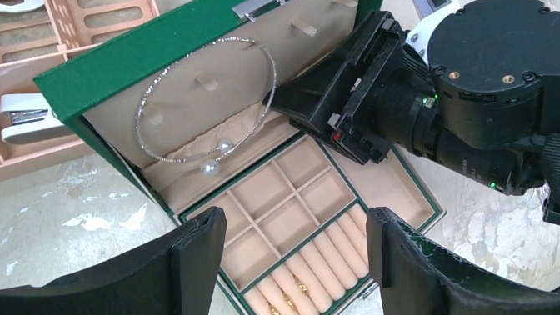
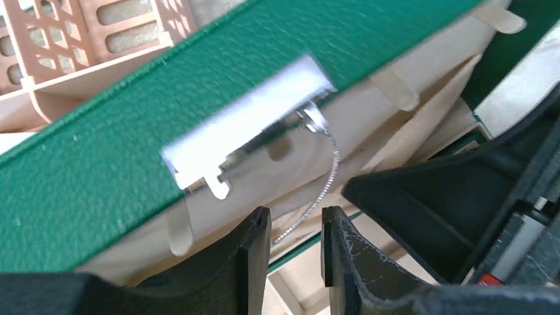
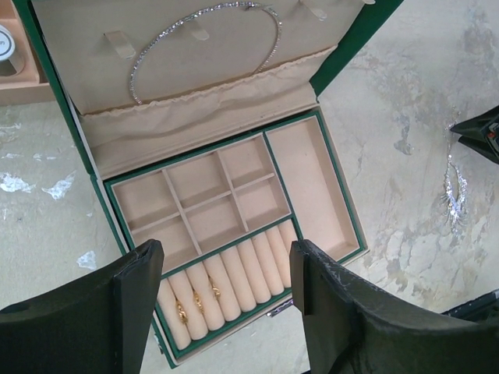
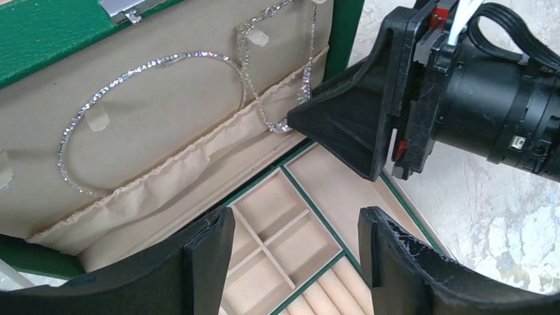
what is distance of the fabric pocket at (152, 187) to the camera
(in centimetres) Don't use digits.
twenty-two centimetres
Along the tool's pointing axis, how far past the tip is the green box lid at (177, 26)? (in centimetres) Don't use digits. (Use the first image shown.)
nine centimetres
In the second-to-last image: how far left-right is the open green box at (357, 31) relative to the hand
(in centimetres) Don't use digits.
ten centimetres to the right
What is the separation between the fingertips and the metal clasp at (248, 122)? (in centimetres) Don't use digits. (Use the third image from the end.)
nine centimetres
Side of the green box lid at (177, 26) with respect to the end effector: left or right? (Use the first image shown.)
left
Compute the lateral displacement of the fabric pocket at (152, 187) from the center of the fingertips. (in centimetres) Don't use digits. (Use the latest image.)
ten centimetres to the left
